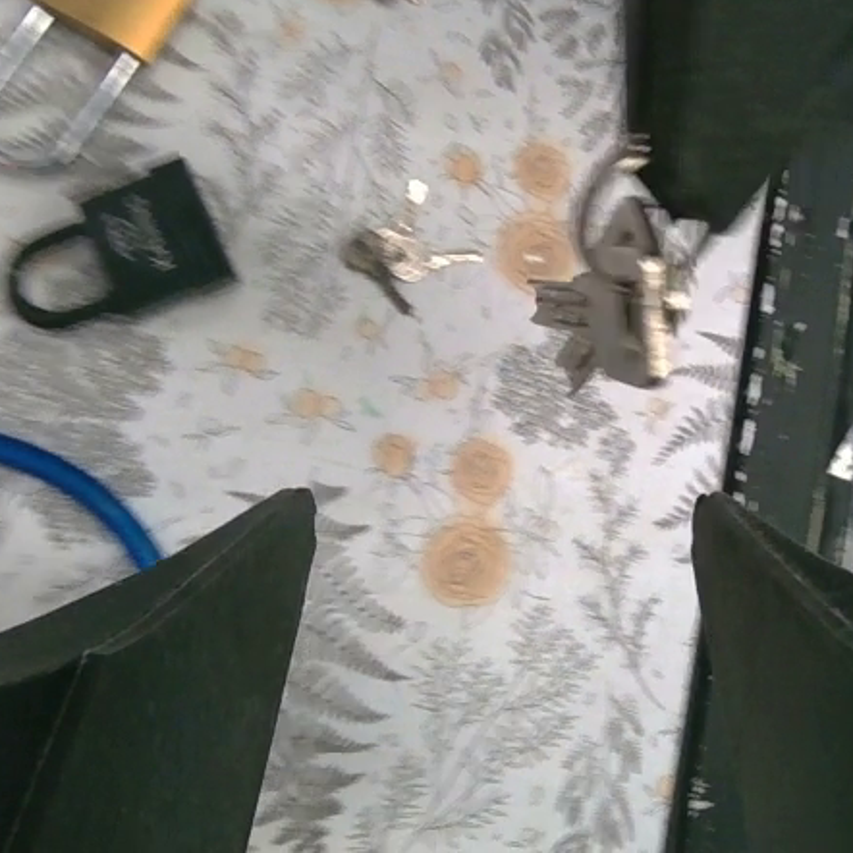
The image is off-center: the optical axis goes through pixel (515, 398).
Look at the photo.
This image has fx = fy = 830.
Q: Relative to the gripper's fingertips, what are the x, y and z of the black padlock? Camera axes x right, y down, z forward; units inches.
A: (-5.7, -3.3, 7.2)
